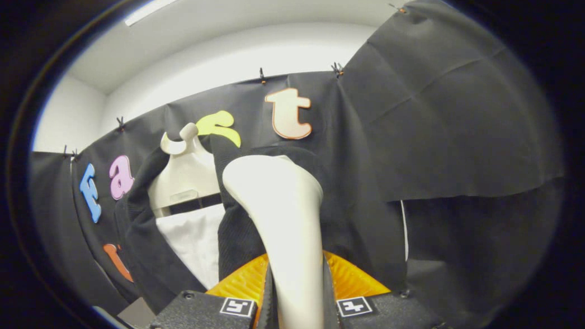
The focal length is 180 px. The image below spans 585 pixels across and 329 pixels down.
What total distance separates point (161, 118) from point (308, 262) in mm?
908

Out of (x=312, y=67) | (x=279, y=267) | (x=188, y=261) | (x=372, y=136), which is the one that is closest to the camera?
(x=279, y=267)

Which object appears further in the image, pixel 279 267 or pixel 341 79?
pixel 341 79

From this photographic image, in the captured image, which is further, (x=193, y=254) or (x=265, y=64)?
(x=265, y=64)

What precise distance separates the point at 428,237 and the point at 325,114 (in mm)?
763

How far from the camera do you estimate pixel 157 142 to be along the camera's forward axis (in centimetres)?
63.2

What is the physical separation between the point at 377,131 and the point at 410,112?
18.3 centimetres

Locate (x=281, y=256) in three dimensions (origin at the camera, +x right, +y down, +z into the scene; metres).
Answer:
(-0.008, 0.067, 0.102)

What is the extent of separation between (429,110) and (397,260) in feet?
2.296

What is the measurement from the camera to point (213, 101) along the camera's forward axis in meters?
0.724

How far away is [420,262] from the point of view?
503 millimetres

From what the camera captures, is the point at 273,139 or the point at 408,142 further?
the point at 273,139

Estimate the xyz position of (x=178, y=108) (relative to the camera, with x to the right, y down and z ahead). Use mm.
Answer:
(-536, -319, 684)

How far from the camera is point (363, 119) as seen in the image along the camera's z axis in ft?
2.273

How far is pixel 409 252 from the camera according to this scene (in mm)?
573

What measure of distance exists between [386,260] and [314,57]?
48.86 inches

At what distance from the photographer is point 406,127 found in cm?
48.5

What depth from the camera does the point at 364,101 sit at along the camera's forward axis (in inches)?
25.78

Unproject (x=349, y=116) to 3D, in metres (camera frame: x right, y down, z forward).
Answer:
(0.259, -0.259, 0.775)

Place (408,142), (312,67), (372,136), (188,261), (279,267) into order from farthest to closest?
1. (312,67)
2. (372,136)
3. (408,142)
4. (188,261)
5. (279,267)

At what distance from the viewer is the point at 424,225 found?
510mm

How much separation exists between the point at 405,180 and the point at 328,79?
67.4cm

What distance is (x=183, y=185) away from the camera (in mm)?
219
